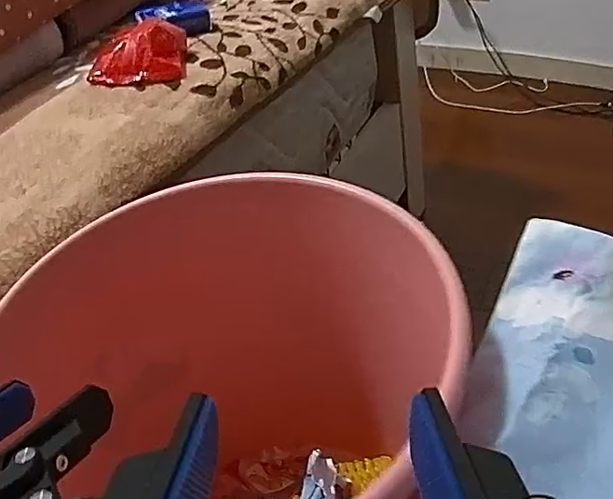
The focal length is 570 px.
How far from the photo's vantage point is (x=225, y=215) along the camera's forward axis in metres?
0.31

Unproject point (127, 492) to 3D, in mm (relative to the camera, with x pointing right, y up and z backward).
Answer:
(-29, -39, -83)

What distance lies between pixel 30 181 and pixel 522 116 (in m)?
1.29

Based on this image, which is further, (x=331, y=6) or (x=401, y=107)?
(x=401, y=107)

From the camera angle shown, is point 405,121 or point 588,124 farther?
point 588,124

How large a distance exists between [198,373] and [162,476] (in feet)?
0.92

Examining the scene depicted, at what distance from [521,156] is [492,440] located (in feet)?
3.89

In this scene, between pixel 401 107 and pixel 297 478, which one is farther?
pixel 401 107

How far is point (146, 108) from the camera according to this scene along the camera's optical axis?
465 mm

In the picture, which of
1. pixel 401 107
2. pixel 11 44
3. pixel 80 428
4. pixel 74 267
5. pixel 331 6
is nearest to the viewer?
pixel 80 428

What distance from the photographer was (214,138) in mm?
483

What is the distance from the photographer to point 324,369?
344 mm

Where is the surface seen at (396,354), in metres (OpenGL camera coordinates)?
(0.045, -0.053, -0.282)

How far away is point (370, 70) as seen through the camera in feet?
2.62

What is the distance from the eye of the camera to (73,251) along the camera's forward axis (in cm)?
29.1

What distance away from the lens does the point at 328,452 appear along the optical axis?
39.0 centimetres

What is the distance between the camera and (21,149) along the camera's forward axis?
0.43 meters

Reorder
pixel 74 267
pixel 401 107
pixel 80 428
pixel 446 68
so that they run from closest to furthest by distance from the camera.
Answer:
pixel 80 428, pixel 74 267, pixel 401 107, pixel 446 68

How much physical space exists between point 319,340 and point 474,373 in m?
0.12

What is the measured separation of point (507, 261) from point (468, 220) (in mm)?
140

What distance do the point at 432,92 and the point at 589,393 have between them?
1.44 m

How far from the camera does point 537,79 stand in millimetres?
1506

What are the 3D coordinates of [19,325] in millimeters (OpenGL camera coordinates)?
(-144, -38, -260)
